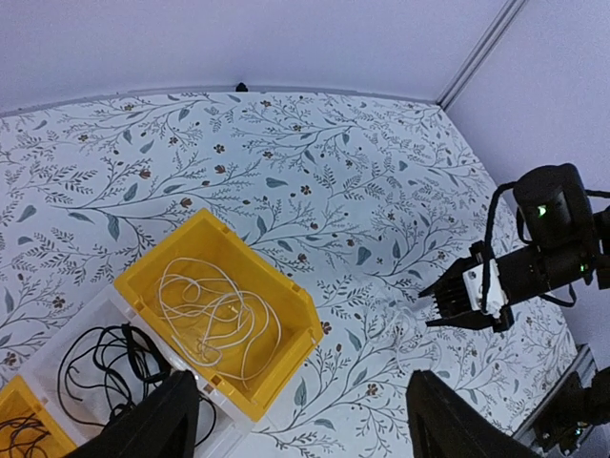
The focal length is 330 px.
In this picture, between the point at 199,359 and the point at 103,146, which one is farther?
the point at 103,146

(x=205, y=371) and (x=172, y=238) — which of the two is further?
(x=172, y=238)

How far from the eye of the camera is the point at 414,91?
0.75 meters

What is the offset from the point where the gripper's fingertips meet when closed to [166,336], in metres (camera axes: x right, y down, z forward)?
(-0.111, 0.040, 0.147)

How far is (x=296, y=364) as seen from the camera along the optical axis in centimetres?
30.4

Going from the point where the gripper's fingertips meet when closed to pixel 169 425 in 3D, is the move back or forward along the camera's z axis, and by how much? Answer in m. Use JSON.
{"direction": "back", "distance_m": 0.020}

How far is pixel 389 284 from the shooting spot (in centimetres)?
43.2

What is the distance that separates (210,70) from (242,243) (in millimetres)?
380

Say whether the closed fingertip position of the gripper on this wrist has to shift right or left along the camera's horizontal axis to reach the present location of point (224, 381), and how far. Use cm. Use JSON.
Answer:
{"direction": "left", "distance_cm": 6.3}

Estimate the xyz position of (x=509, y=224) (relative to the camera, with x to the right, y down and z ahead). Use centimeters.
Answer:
(45.2, 0.0, 61.0)

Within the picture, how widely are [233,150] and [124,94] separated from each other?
8.83 inches

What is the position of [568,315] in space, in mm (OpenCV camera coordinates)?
(622, 212, 561)

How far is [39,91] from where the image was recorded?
15.53 inches

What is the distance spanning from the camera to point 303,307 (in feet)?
1.00

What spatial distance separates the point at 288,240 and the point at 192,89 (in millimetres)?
334

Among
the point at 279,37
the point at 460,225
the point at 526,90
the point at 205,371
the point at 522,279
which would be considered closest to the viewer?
the point at 205,371

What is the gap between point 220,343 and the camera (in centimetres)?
32.2

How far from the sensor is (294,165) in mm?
492

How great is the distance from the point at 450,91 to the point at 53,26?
90.1cm

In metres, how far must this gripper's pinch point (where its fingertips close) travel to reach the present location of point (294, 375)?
0.26

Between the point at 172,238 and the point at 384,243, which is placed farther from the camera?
the point at 384,243

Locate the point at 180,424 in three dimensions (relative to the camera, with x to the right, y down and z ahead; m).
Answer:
(-0.037, 0.061, 0.082)

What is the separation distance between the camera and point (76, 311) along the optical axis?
28.7 centimetres

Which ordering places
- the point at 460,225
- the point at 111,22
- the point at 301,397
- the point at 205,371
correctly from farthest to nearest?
the point at 460,225 > the point at 111,22 > the point at 301,397 > the point at 205,371

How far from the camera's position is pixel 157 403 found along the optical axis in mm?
71

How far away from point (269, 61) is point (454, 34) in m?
0.44

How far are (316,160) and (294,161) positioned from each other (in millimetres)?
39
